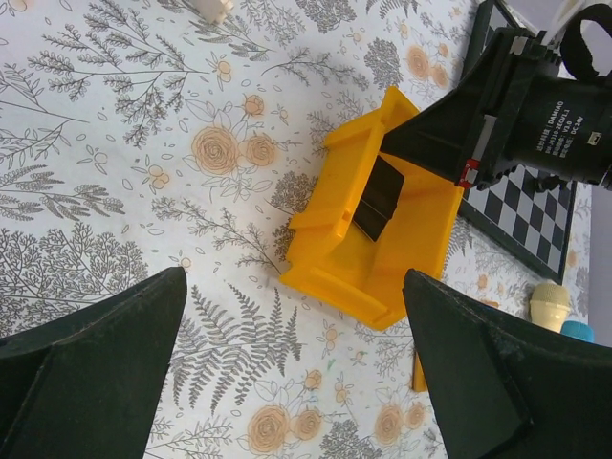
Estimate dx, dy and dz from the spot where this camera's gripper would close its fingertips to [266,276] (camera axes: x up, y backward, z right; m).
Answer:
(-0.020, -0.174, -0.026)

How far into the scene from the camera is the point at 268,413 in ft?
1.042

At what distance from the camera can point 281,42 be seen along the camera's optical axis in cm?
34.2

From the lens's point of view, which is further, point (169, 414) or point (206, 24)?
point (206, 24)

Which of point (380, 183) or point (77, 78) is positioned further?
point (380, 183)

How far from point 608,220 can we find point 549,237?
268 mm

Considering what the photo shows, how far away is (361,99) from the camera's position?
0.393m

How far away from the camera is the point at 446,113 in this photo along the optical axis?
272mm

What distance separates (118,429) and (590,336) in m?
0.693

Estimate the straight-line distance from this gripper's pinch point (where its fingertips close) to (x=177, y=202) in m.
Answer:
0.168

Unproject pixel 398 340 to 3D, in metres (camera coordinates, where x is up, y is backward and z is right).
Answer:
(-0.117, -0.405, 0.108)

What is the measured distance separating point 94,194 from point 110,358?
0.650ft

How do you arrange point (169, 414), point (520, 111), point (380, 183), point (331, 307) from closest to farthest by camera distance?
1. point (520, 111)
2. point (169, 414)
3. point (331, 307)
4. point (380, 183)

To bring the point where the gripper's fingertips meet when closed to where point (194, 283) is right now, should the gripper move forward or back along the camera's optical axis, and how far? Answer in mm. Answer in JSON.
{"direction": "forward", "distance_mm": 140}

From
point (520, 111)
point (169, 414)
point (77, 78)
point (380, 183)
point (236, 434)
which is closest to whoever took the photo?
point (520, 111)

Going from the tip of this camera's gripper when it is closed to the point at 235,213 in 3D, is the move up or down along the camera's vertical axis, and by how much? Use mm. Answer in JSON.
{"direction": "up", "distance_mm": 34}

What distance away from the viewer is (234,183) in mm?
311

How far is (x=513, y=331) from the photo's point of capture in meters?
0.084

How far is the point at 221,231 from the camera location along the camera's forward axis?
303mm

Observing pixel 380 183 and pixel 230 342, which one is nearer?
pixel 230 342

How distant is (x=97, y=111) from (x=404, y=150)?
0.231 m

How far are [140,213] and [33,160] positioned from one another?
7.2 cm

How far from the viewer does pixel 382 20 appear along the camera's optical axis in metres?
0.416

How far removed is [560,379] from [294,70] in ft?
1.115

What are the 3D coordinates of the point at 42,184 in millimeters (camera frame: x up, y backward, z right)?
(31, -239, -165)

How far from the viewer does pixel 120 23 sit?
26.8 cm

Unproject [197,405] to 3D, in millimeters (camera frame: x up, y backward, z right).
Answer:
(-133, -286, -78)
